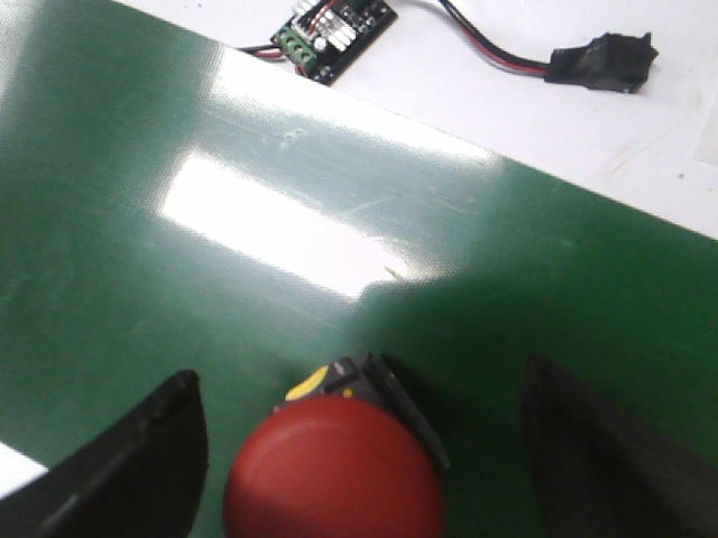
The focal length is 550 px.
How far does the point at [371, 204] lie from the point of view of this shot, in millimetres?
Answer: 174 mm
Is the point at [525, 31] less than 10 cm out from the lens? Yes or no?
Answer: no
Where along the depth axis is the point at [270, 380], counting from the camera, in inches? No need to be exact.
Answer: 7 in
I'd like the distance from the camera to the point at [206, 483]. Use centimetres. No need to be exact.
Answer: 17 cm
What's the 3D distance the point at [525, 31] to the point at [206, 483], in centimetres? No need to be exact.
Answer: 22 cm
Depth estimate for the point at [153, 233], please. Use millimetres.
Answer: 182 mm
